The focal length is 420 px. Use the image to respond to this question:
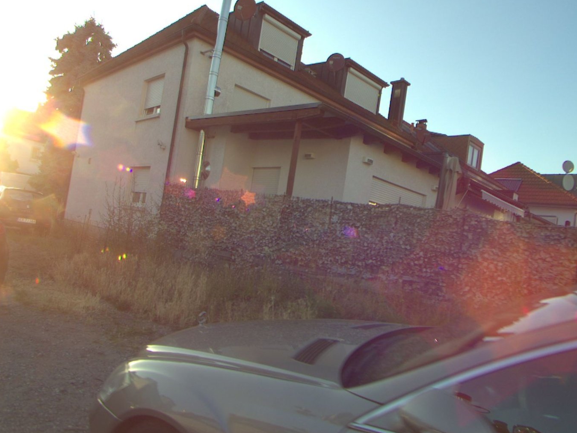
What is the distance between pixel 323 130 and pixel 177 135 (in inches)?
176

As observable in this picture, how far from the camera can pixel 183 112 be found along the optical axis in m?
11.1

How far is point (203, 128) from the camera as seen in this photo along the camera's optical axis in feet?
34.8

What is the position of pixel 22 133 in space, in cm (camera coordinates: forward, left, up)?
(3373, 2164, 648)

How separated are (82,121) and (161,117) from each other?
6705 mm

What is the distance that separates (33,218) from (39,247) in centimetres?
245

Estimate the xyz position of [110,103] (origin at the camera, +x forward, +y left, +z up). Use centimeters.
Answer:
(1488, 635, 386)

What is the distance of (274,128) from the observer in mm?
9370

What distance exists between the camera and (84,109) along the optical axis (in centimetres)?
1681

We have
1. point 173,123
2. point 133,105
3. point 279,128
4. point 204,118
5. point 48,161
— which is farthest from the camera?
point 48,161

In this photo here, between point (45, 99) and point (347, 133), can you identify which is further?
point (45, 99)

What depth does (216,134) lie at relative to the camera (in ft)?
35.9

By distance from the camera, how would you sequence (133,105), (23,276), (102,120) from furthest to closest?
(102,120), (133,105), (23,276)

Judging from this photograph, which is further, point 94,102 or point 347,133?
point 94,102

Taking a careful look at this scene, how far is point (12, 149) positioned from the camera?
108ft

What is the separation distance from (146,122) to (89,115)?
16.9 feet

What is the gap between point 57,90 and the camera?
20.3 m

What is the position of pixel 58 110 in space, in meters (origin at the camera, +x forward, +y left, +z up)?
(20.24, 11.18, 4.96)

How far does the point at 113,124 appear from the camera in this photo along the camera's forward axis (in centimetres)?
1440

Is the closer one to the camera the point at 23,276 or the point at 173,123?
the point at 23,276

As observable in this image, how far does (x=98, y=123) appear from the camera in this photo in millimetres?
15437

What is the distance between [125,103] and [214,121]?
5.53 metres

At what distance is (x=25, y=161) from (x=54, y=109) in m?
16.9
